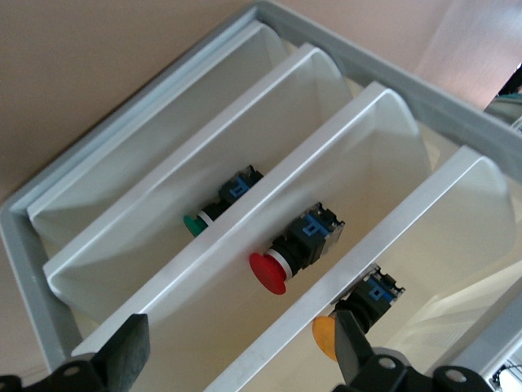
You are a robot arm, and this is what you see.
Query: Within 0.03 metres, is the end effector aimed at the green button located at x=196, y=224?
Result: No.
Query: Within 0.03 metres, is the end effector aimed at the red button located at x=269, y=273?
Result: Yes.
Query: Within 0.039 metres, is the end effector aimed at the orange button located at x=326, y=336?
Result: No.
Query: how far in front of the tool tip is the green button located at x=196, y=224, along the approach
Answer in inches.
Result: 4.2 inches.
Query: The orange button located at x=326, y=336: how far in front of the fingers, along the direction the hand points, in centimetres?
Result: 6.2 centimetres.
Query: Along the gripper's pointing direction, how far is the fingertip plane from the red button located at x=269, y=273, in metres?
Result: 0.074 metres.
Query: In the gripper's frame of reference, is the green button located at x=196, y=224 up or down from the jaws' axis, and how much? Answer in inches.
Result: 1.2 inches up.
